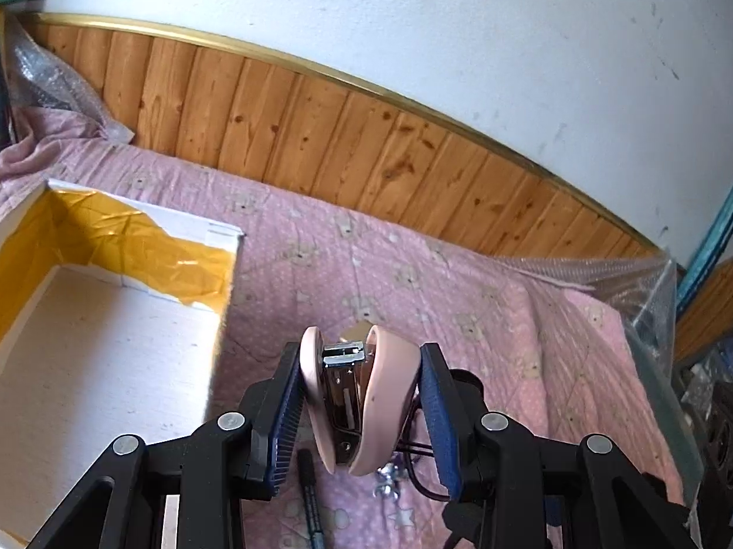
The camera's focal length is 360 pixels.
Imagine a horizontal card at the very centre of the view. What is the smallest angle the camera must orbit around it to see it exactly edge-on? 36 deg
